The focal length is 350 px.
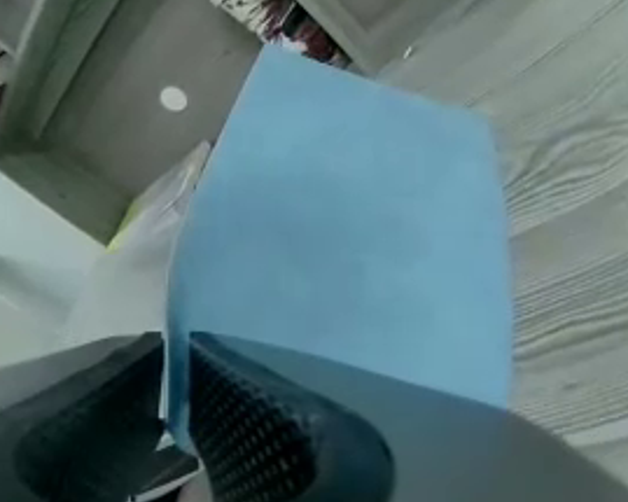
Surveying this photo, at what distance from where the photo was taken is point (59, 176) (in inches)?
22.89

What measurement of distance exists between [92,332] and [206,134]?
0.39m

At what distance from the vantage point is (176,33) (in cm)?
41.5

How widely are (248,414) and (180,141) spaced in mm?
595

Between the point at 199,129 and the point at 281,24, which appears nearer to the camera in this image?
the point at 281,24

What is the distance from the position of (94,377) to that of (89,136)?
674 mm

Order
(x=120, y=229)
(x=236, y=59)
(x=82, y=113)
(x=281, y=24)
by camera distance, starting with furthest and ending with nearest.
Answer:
1. (x=120, y=229)
2. (x=82, y=113)
3. (x=236, y=59)
4. (x=281, y=24)

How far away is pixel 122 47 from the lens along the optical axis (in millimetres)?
424

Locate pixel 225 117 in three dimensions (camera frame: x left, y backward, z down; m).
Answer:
(0.139, -0.542, -0.218)

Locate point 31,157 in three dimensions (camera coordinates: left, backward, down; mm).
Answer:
(557, -535, -167)

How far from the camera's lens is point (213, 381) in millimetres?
97

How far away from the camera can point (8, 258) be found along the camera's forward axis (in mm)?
1051

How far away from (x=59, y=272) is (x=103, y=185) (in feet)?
2.15

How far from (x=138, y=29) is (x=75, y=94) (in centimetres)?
19.9

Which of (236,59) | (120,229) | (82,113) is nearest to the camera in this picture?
(236,59)

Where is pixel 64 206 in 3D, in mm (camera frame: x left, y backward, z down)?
(492, -585, -70)

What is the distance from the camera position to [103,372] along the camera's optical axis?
7.7 centimetres

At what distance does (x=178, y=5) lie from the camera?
0.38 m

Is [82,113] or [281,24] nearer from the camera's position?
[281,24]

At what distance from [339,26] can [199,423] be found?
1.135 ft

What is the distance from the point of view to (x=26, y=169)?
0.53m

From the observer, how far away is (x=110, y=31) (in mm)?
398

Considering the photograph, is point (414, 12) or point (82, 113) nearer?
point (414, 12)
